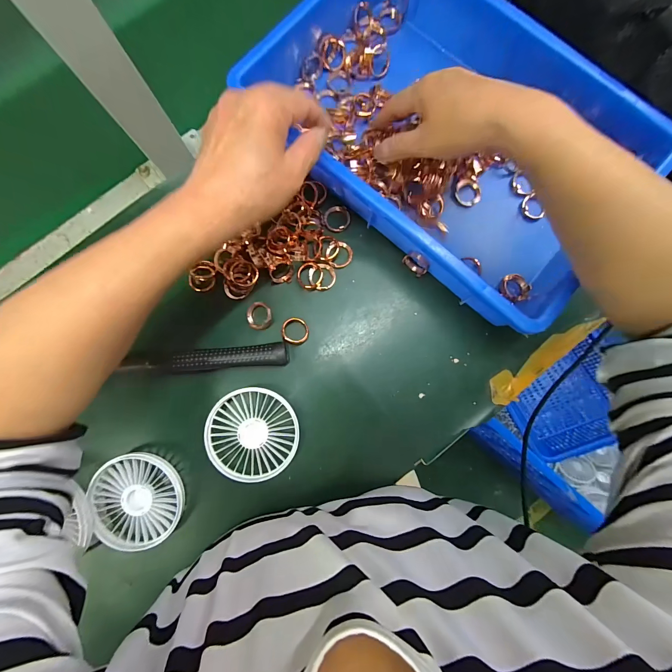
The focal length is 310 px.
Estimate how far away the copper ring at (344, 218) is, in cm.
33.3
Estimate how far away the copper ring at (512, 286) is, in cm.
31.9
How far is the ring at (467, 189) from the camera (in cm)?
33.4
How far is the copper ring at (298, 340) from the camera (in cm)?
31.6
